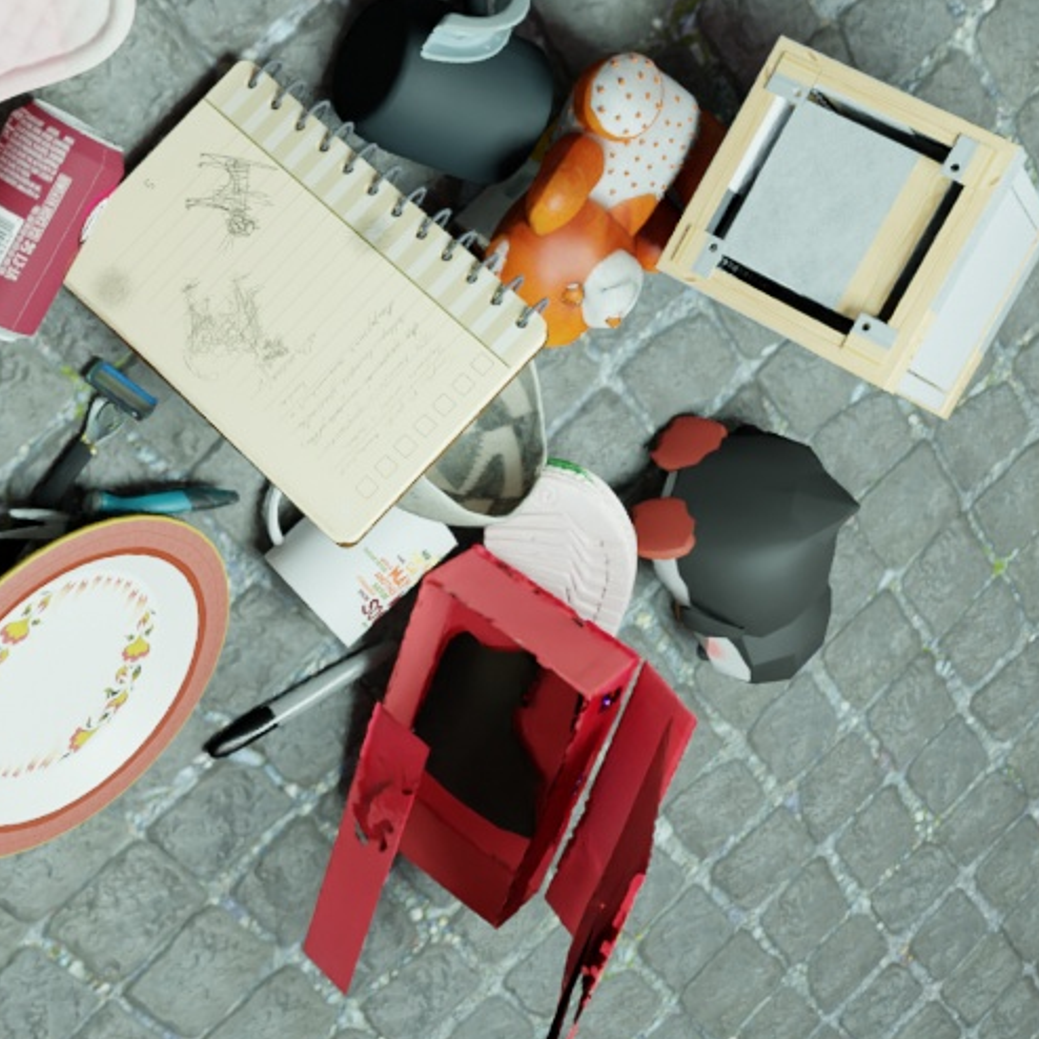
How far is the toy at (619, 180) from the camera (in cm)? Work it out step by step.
Edges: (686, 89), (546, 346)
Real span parallel to the image plane ≈ 16.4 cm
Span in the image = √((686 − 546)² + (346 − 89)²) = 293 px
Focal length ≈ 1930 px
Depth = focal length × real span ÷ span in the image = 1930 × 16.4 ÷ 293 = 108.0 cm
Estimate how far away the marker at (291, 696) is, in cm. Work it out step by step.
Edges: (205, 753), (396, 642)
Real span parallel to the image plane ≈ 13.9 cm
Span in the image = √((396 − 205)² + (753 − 642)²) = 221 px
Depth = focal length × real span ÷ span in the image = 1930 × 13.9 ÷ 221 = 121.4 cm
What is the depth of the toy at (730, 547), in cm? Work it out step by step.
Edges: (777, 434), (716, 671)
Real span parallel to the image plane ≈ 16.3 cm
Span in the image = √((777 − 716)² + (671 − 434)²) = 245 px
Depth = focal length × real span ÷ span in the image = 1930 × 16.3 ÷ 245 = 128.4 cm
